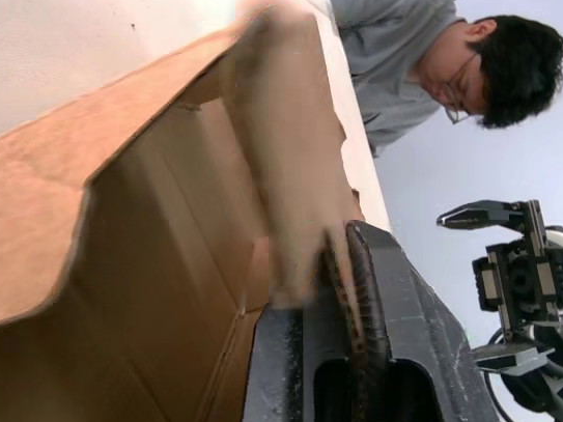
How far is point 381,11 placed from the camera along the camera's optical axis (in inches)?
32.08

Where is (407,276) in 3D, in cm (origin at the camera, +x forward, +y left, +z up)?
(6.8, -2.1, -1.1)

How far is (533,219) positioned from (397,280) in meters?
0.234

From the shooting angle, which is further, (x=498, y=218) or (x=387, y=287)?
(x=498, y=218)

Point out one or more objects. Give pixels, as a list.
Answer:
- cardboard panel (286, 162)

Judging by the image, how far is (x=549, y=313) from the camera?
237mm

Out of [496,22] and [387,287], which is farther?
[496,22]

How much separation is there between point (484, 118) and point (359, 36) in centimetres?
32.3

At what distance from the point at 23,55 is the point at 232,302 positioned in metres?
0.103

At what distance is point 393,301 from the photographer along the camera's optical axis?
6.3cm

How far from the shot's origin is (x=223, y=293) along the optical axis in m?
0.150

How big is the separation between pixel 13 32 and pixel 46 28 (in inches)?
0.48

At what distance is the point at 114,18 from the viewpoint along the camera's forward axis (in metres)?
0.164

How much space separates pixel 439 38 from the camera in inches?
34.29

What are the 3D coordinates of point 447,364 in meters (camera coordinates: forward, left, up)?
(0.058, -0.024, -0.022)

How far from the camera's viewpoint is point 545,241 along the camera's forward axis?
25.0 centimetres

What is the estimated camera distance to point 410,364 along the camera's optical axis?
5.6cm

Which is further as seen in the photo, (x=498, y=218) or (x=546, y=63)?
(x=546, y=63)
